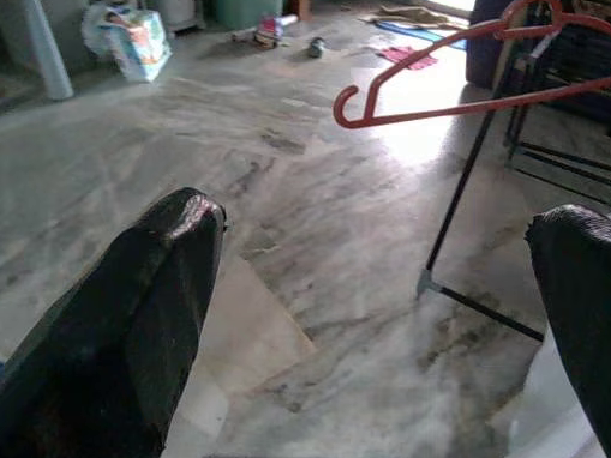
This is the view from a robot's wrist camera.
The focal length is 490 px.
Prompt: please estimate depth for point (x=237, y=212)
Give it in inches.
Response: 51.4

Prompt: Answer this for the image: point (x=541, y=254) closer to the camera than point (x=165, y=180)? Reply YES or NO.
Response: YES

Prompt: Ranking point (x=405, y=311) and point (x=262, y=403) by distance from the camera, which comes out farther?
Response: point (x=405, y=311)

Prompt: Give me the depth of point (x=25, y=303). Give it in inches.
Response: 41.5

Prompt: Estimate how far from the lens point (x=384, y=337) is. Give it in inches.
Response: 40.4

